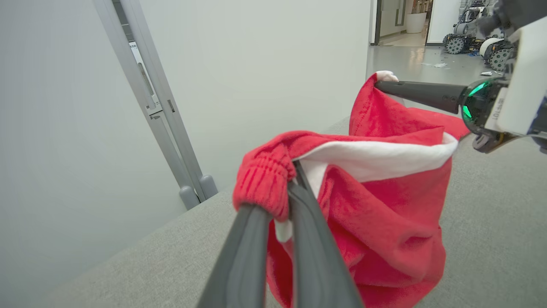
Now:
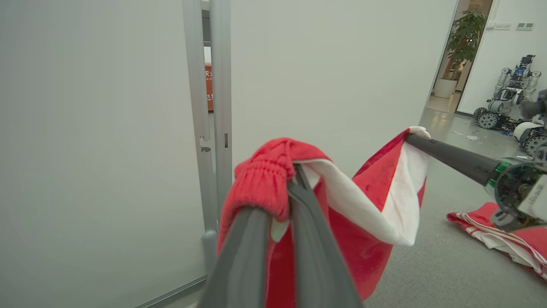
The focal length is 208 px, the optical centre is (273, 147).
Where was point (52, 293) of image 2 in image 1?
[64, 257]
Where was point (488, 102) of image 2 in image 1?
[454, 26]
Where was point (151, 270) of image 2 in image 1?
[142, 226]
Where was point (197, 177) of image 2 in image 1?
[155, 141]
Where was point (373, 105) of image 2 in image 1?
[309, 49]
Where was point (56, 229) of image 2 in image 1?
[50, 203]
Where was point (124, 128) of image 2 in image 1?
[77, 110]
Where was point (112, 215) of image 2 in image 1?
[92, 184]
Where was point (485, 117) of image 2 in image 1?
[452, 43]
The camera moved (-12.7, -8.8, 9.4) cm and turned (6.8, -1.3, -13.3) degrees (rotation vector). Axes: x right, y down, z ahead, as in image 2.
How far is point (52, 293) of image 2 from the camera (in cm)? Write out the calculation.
Match in image 1: (64, 257)
Lens distortion: too large to triangulate
Depth ≈ 38.5 cm
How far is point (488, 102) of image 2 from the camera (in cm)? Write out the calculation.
Match in image 1: (454, 26)
Lens distortion: too large to triangulate
Depth ≈ 291.0 cm
